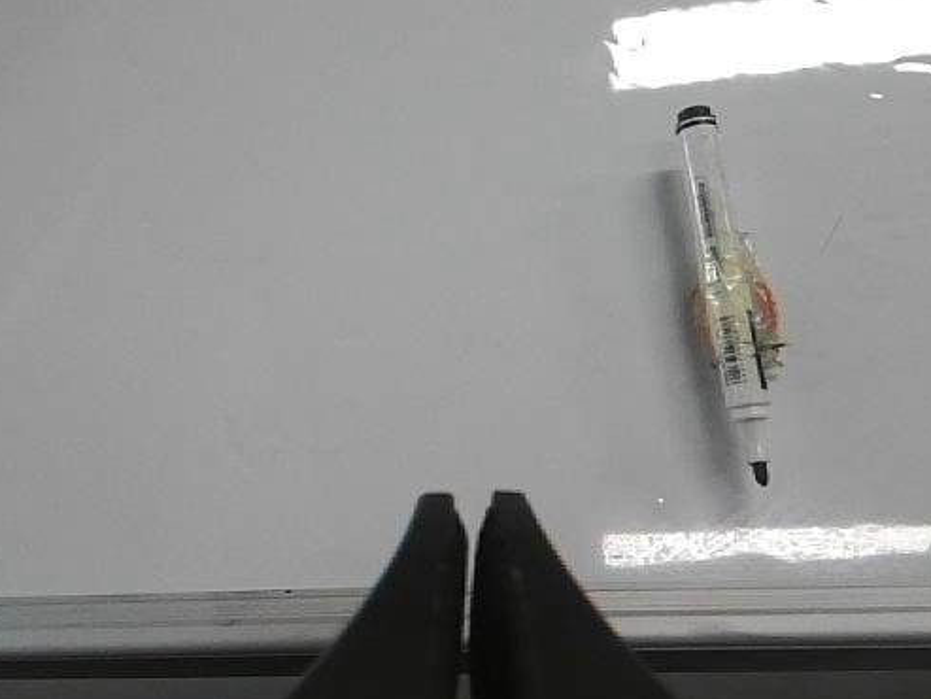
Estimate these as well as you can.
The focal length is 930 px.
Right now, the black marker at pixel column 726, row 293 is 9 inches from the gripper tips.
